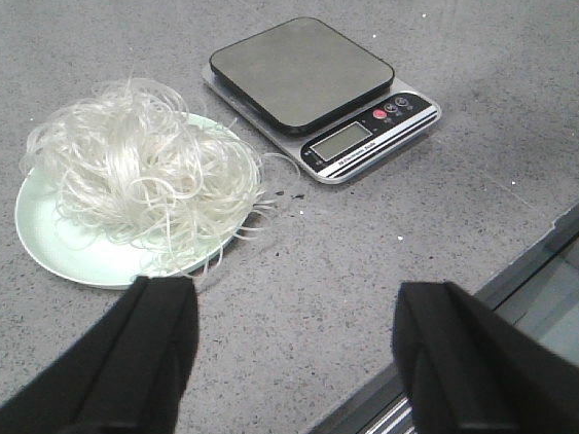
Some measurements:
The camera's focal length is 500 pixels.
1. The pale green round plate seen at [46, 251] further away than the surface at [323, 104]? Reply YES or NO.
NO
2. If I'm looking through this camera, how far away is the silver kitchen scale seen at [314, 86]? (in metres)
0.456 m
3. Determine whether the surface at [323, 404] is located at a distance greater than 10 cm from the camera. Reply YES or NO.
YES
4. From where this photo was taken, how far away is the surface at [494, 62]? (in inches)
21.3 in
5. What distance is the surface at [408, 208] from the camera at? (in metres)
0.409 m
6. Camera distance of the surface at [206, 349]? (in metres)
0.335 m
